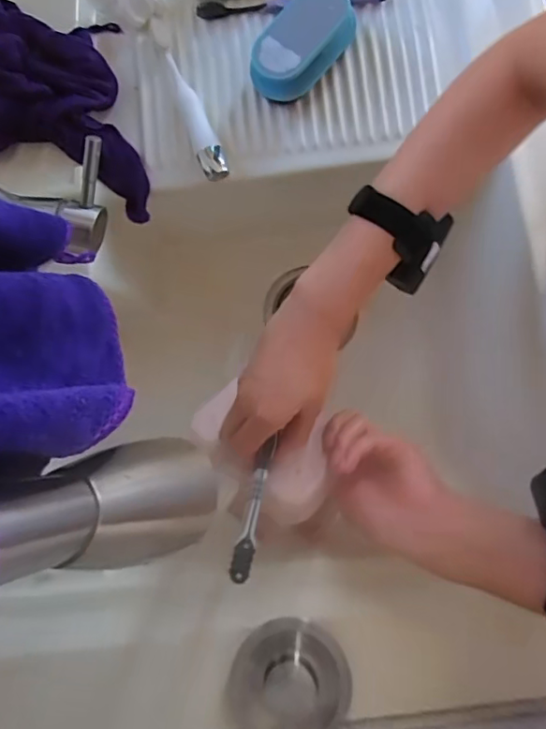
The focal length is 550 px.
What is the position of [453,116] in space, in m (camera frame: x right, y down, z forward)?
(0.120, -0.169, 0.328)

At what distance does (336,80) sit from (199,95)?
0.13 m

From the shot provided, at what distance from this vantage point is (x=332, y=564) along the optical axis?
1.581 ft

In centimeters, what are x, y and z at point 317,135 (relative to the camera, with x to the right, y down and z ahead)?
(4.2, -22.0, 46.9)

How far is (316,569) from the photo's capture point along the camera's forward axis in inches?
18.96

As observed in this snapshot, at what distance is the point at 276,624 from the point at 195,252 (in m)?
0.41

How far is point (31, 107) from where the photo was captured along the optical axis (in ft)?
1.45

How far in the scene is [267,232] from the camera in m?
0.67

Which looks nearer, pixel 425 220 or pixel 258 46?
pixel 425 220

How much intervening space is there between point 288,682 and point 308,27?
0.50 metres

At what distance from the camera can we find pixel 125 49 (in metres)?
0.49

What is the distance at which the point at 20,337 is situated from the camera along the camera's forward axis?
0.21 meters

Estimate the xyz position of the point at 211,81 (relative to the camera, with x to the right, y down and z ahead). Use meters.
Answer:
(-0.061, -0.280, 0.482)

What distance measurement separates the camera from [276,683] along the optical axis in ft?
1.49

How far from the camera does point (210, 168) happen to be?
46.3 centimetres

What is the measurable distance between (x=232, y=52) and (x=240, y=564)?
42.9cm

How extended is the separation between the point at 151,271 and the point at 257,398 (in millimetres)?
350

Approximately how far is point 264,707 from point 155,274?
0.44m

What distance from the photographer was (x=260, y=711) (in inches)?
17.72
